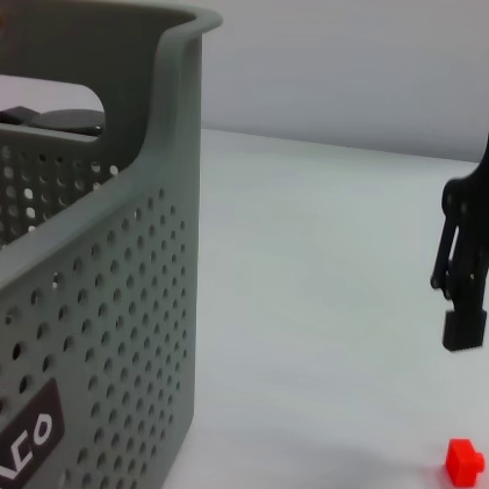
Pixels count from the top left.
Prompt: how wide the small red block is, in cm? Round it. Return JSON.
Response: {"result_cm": 2}

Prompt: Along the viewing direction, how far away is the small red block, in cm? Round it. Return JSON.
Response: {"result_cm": 32}

